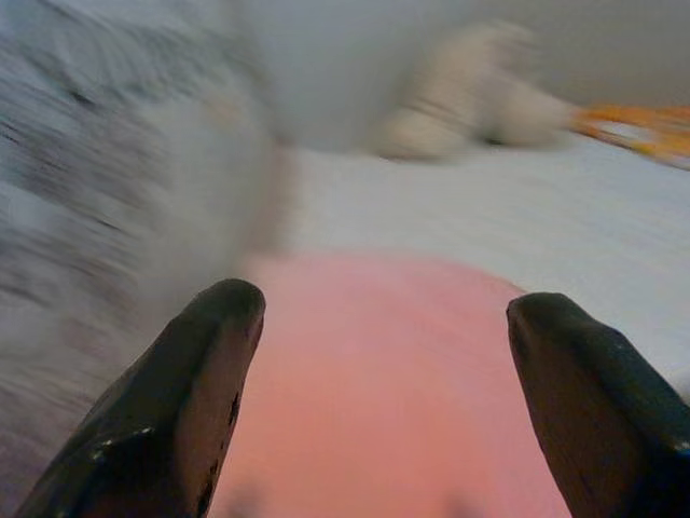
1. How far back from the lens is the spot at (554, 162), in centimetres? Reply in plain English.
The spot at (554, 162) has a depth from the camera of 90.5 cm.
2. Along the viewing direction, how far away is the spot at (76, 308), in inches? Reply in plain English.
The range from the camera to the spot at (76, 308) is 7.9 in.
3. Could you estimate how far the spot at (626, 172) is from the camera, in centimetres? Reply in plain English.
The distance from the camera to the spot at (626, 172) is 85.0 cm.
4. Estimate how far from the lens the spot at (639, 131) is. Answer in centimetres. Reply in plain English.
Measured from the camera, the spot at (639, 131) is 103.3 cm away.
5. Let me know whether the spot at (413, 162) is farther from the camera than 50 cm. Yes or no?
yes
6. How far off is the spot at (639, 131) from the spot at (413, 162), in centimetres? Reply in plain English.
The distance of the spot at (413, 162) from the spot at (639, 131) is about 55.0 cm.
